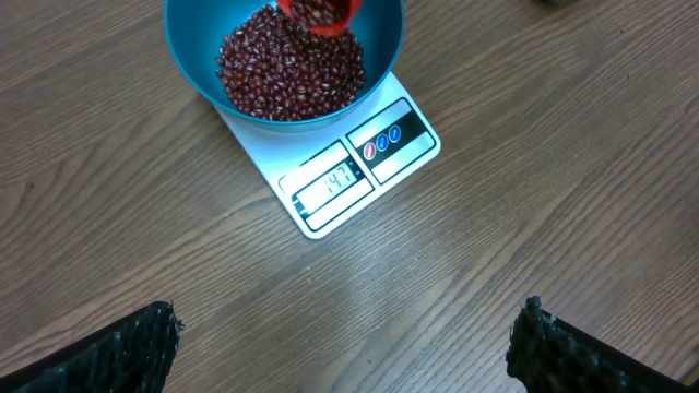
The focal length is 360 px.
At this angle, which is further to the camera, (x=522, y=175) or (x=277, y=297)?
(x=522, y=175)

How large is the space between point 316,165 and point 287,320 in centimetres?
13.8

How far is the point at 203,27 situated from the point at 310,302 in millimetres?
244

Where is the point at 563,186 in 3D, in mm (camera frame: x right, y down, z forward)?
(210, -12, 349)

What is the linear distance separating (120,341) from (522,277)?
0.33 meters

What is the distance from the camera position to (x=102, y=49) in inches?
13.37

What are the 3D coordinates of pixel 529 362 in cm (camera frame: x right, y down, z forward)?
(4.5, 4.2, 8.9)

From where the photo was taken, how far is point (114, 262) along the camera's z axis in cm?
30.6

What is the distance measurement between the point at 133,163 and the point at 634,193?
19.09 inches

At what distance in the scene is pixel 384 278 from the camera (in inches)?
12.64

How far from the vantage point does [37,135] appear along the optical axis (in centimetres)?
32.1

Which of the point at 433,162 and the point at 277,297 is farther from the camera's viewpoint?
the point at 433,162

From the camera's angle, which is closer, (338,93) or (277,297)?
(338,93)

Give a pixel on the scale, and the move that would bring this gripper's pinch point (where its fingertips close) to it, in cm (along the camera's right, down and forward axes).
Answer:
(360, 180), offset (1.0, -4.9, 22.3)

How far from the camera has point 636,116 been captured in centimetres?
36.8

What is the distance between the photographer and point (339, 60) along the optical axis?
11.68 inches

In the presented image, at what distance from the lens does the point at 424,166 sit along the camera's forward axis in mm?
342

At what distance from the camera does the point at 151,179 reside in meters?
0.32
